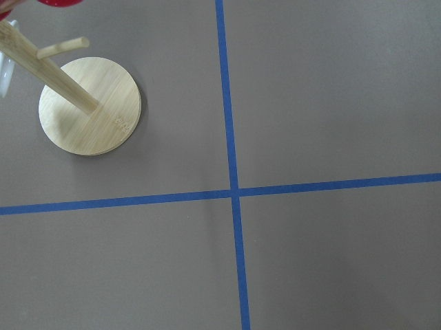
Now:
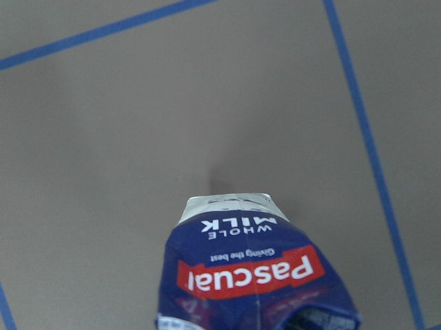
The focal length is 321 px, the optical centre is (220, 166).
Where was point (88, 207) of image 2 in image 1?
[340, 321]
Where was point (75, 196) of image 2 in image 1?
[332, 308]
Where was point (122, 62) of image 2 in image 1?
[392, 207]
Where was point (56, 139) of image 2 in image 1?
[326, 256]
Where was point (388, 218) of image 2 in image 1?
out of view
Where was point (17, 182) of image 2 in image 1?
[287, 284]
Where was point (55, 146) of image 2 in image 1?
[325, 262]
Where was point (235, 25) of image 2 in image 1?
out of view
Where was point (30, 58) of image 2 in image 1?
[321, 187]
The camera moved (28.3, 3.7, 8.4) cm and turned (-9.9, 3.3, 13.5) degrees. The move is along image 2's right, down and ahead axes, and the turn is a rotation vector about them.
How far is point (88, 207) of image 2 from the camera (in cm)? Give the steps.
Match in image 1: (340, 321)
Lens distortion: small
Without the rotation = (340, 321) rotated by (9.9, -3.3, -13.5) degrees = (337, 228)
Shift in x = 337 - 88 = 249 px
Pixels from centre = 337 - 220 = 117 px
Depth = (focal length · move right - pixels from centre · move ahead) / shift = (321 · 28.3 - 117 · 8.4) / 249 = (9084.3 - 982.8) / 249 = 8101.5 / 249 = 32.5 cm
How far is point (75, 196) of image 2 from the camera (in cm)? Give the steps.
Match in image 1: (332, 308)
Lens distortion: small
Without the rotation = (332, 308) rotated by (9.9, -3.3, -13.5) degrees = (328, 219)
Shift in x = 328 - 75 = 253 px
Pixels from centre = 328 - 220 = 108 px
Depth = (focal length · move right - pixels from centre · move ahead) / shift = (321 · 28.3 - 108 · 8.4) / 253 = (9084.3 - 907.2) / 253 = 8177.1 / 253 = 32.3 cm
